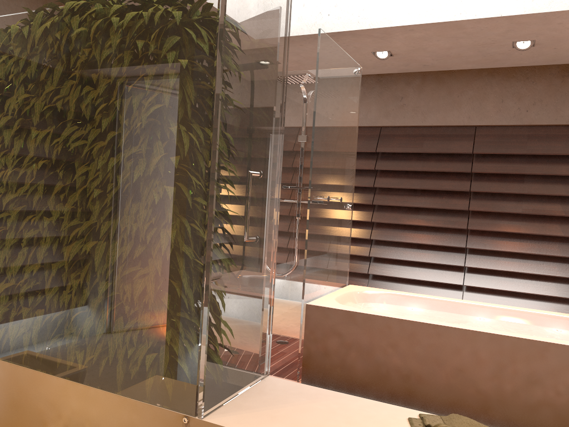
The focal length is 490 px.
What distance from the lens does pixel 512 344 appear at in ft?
8.44

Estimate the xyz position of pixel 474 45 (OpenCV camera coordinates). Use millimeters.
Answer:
(1570, -1386, 4076)

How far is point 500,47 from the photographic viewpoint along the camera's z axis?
408cm

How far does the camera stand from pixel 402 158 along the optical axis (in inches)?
208

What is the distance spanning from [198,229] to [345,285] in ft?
9.17

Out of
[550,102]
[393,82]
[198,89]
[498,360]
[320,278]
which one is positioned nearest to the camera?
[198,89]

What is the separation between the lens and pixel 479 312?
339 cm

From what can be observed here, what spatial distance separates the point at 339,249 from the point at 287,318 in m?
0.85

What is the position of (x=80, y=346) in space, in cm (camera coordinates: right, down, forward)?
(-55, 36, 134)

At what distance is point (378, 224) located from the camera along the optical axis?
17.7 ft

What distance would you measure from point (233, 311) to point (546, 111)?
450cm

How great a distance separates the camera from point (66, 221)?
4.46 feet

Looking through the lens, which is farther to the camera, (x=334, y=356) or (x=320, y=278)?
(x=320, y=278)

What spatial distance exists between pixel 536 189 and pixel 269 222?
4082 millimetres

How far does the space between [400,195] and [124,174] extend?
4.33 metres

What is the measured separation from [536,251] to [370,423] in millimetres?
4100

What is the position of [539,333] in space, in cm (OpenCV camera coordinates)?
(156, 73, 302)

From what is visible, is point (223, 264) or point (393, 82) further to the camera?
point (393, 82)

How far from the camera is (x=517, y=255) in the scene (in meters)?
4.82

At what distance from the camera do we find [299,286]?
160 inches

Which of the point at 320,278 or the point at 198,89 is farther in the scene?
the point at 320,278

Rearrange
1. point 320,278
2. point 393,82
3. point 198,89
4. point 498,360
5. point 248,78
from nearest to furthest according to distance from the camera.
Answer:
point 198,89 < point 248,78 < point 498,360 < point 320,278 < point 393,82

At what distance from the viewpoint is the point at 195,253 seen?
1177mm
